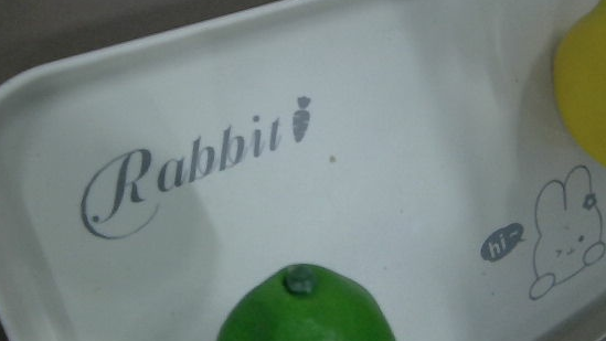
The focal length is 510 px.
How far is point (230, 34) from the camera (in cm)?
17.5
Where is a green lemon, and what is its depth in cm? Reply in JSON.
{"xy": [309, 321], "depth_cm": 13.0}
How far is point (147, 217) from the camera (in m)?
0.18
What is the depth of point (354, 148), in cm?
20.7
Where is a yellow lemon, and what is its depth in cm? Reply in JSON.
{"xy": [588, 64], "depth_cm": 22.3}
